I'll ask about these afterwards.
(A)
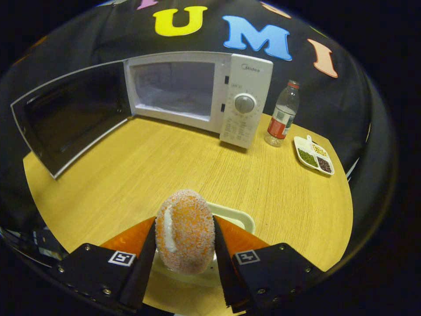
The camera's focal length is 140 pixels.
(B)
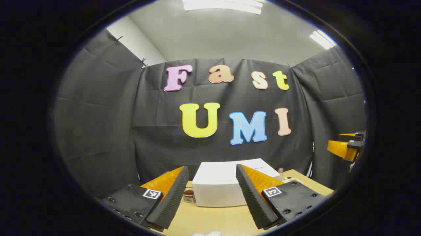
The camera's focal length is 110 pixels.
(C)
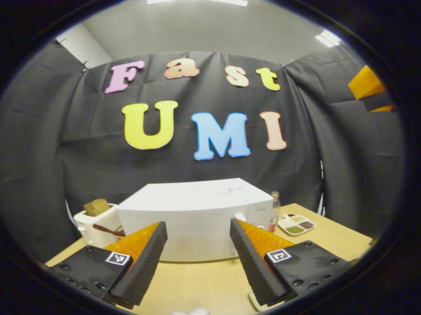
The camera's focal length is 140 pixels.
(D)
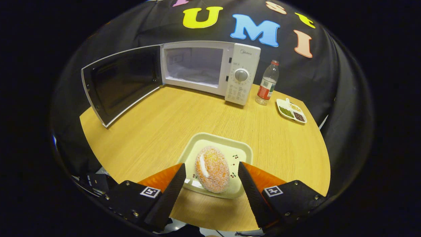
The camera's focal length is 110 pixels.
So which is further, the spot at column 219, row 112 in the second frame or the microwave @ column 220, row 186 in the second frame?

the spot at column 219, row 112 in the second frame

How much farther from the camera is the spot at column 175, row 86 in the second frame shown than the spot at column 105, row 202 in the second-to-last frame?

48.7 cm

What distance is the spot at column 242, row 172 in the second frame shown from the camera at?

11.5 cm

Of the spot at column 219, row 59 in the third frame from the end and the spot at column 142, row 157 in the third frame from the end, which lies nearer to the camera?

the spot at column 142, row 157 in the third frame from the end

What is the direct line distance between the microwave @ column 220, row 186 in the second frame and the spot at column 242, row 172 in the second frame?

39.0 cm

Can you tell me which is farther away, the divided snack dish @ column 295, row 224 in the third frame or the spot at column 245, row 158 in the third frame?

the spot at column 245, row 158 in the third frame

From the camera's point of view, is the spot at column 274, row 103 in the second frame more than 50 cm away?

yes

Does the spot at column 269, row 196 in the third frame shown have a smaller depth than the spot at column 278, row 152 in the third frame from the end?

yes

